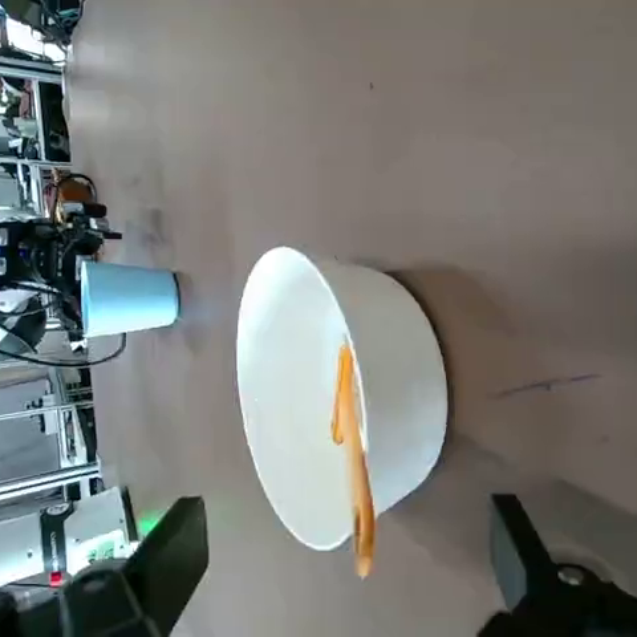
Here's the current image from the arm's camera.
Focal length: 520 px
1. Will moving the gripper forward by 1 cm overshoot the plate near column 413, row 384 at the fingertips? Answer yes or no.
No.
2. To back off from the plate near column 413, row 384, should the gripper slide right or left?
Left.
